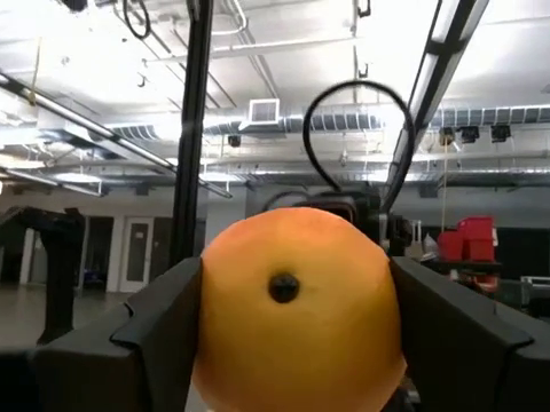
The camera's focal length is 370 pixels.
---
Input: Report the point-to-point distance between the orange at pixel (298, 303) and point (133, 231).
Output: About 5.50 m.
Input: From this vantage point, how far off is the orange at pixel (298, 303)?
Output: About 0.09 m.
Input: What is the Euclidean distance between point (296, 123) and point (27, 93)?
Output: About 2.64 m.
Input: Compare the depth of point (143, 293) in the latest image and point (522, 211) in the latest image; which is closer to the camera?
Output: Point (143, 293) in the latest image.
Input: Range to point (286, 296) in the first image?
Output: About 0.09 m.
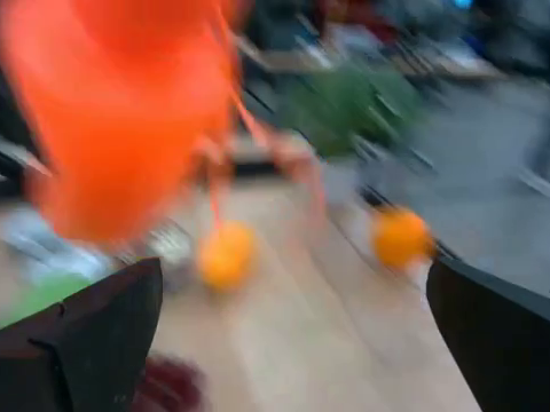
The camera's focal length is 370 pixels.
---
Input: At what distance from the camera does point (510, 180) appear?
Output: About 2.89 m.
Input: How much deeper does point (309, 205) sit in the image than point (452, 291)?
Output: About 0.53 m.
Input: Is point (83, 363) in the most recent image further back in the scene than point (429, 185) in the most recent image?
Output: No.
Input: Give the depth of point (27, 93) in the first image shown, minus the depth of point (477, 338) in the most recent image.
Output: 3.33 m.
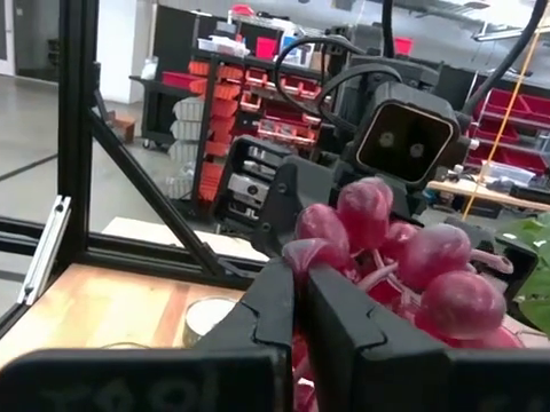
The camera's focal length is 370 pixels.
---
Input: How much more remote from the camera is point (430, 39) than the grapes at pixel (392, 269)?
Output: About 3.85 m.
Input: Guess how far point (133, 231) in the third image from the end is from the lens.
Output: About 5.19 m.
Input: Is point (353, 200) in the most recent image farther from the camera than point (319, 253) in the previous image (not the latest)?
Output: No.
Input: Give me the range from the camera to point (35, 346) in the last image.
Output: About 0.39 m.
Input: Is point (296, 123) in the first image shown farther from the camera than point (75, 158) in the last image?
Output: Yes.
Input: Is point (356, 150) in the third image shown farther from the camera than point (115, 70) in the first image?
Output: No.
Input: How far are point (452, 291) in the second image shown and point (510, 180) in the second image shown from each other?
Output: About 3.30 m.
